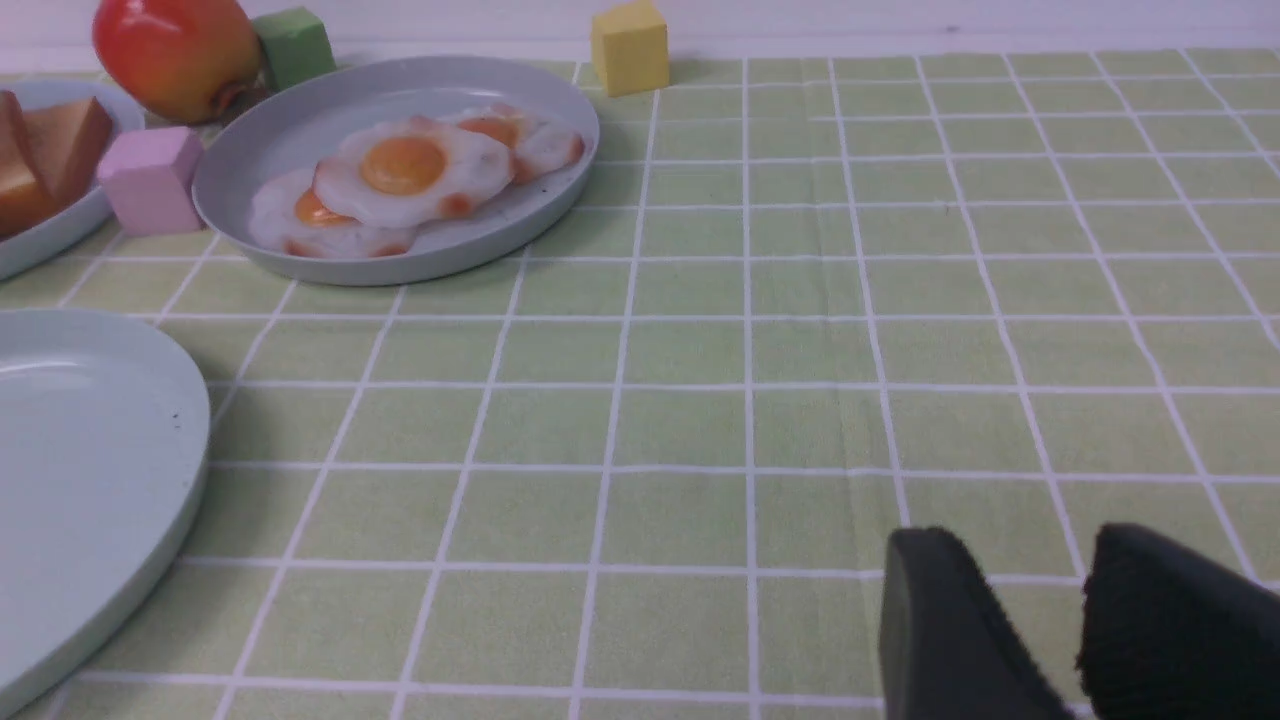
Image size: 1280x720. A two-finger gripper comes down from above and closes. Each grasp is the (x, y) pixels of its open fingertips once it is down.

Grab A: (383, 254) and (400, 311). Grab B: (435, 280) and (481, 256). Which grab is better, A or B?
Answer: A

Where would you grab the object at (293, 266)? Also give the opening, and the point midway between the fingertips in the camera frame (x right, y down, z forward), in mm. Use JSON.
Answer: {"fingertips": [[323, 323], [403, 246]], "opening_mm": 55, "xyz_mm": [-121, -38, 374]}

